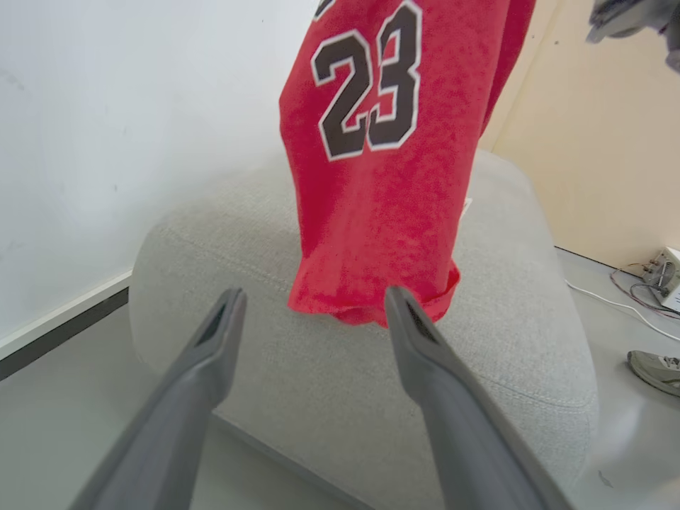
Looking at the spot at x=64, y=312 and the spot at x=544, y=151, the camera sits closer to the spot at x=64, y=312.
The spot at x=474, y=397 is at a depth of 69 millimeters.
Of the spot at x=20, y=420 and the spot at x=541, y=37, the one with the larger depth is the spot at x=541, y=37.
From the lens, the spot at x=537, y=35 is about 1297 millimeters away.
